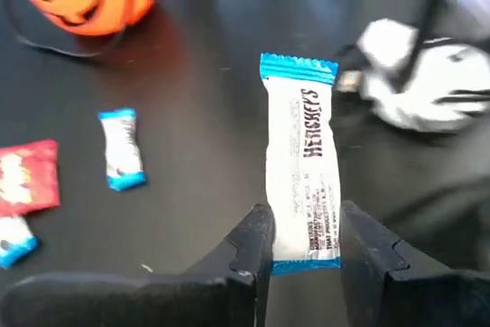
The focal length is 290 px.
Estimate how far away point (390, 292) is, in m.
0.055
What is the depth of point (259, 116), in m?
0.333
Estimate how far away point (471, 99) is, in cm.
28.6
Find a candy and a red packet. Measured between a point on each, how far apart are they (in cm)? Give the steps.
Candy: pixel (125, 173), depth ≈ 29.9 cm
Red packet: pixel (14, 169), depth ≈ 30.5 cm
Offset across the image ≈ 12.0 cm
Depth offset = 30.5 - 29.9 = 0.6 cm
Total distance = √(offset across the image² + depth offset²) = √(12.0² + 0.6²) = 12.0 cm
